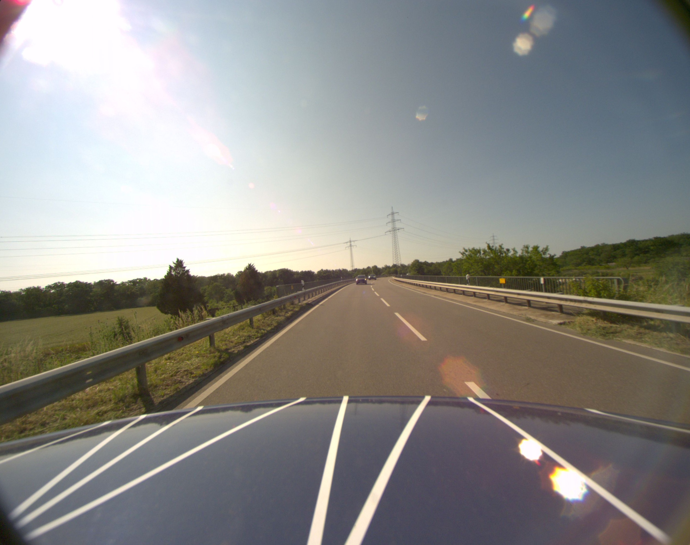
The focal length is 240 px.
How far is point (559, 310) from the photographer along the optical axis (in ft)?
27.0

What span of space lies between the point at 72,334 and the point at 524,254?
80.2 meters

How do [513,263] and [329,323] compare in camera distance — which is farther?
[513,263]

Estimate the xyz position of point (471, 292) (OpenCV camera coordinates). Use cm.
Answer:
(636, 88, 1233)

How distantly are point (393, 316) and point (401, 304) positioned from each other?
11.9 feet

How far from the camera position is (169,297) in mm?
50307

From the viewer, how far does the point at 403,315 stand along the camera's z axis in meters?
9.54

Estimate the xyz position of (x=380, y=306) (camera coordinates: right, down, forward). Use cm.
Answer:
(170, 158, 1221)

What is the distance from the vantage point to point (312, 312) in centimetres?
1065

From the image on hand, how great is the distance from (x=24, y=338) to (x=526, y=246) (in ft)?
292

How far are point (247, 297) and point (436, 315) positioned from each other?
61.9m

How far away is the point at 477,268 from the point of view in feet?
93.4

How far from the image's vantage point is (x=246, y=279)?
61947 mm

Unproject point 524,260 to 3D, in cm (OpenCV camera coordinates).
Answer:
(1791, -148, 2436)

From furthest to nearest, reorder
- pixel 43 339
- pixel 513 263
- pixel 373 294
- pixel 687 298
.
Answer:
1. pixel 43 339
2. pixel 513 263
3. pixel 373 294
4. pixel 687 298

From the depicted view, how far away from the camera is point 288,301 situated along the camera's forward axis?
33.0 feet

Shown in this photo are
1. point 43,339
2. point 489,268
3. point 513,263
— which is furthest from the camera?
point 43,339

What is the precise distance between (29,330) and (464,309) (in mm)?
101343

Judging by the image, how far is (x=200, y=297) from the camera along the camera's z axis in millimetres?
53931

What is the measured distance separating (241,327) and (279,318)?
9.84ft

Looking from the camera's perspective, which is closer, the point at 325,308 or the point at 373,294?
the point at 325,308

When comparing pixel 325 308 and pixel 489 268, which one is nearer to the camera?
pixel 325 308

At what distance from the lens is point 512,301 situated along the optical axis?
29.6 ft
